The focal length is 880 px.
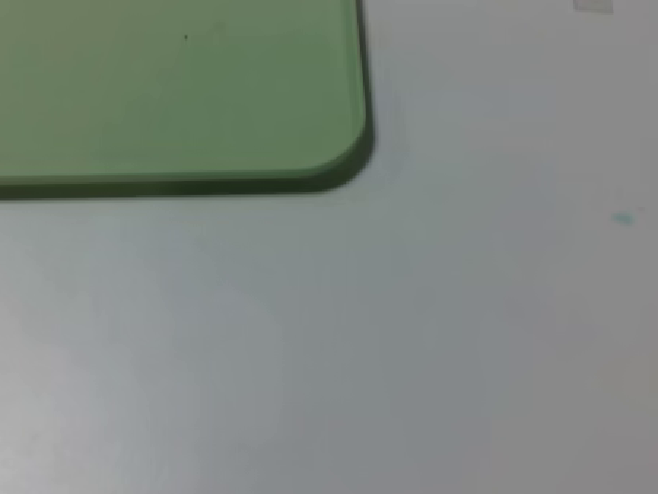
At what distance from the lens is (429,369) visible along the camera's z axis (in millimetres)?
368

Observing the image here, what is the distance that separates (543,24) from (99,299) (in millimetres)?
258

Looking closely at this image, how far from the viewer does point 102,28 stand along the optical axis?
1.411ft

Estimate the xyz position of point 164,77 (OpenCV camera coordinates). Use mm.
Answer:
(-79, -81, 420)

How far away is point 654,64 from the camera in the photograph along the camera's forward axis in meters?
0.444

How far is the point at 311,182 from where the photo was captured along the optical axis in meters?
0.403

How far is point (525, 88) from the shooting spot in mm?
434

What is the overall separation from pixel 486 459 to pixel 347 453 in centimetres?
5.3

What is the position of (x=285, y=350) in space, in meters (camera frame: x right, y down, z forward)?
(-0.018, 0.043, 0.367)

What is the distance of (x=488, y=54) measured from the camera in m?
0.441

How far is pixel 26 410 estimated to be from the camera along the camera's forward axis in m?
0.349

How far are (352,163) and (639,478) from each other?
0.571 ft

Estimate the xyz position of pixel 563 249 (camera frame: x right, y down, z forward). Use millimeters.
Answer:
(102, 1, 396)

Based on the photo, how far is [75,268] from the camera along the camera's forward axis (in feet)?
1.238

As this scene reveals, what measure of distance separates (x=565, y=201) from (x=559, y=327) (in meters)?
0.061

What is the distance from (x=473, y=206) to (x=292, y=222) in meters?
0.082

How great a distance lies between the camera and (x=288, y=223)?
1.290ft

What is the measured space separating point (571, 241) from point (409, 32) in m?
0.132
